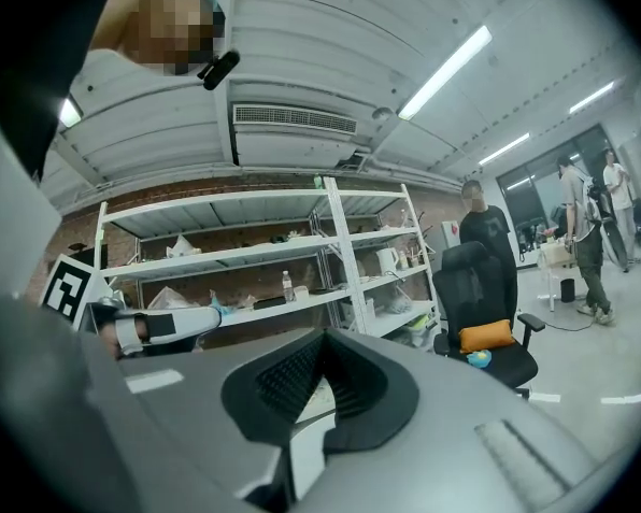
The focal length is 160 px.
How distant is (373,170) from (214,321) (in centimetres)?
246.0

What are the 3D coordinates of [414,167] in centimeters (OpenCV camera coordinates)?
(186.5, -176.1, 266.1)

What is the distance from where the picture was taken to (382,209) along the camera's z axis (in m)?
1.984

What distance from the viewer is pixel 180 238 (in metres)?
1.080

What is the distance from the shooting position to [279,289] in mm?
1630

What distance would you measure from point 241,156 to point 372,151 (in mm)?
1660

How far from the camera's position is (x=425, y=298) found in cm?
222.3

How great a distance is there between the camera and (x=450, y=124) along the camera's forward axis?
1.508m

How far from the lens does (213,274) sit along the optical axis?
1.445 m

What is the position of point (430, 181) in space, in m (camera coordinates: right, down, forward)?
(2.113, -1.429, 2.544)

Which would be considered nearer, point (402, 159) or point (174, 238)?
point (174, 238)

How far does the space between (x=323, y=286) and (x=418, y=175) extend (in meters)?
2.519

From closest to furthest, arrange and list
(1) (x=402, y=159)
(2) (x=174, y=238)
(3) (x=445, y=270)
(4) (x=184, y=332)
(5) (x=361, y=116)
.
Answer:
(4) (x=184, y=332)
(3) (x=445, y=270)
(2) (x=174, y=238)
(5) (x=361, y=116)
(1) (x=402, y=159)

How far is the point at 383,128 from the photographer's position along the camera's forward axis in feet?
5.366

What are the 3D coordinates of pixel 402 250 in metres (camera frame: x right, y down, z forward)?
(1.207, -0.087, 2.214)

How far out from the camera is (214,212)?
1169mm

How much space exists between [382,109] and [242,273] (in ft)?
6.689

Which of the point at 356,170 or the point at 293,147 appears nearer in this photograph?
the point at 293,147

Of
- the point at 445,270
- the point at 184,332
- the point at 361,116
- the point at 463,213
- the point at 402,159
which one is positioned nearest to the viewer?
the point at 184,332

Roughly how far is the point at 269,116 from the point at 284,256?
132.5 centimetres

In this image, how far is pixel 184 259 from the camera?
853 mm

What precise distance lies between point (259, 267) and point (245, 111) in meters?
1.466

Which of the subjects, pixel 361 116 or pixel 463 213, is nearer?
pixel 361 116
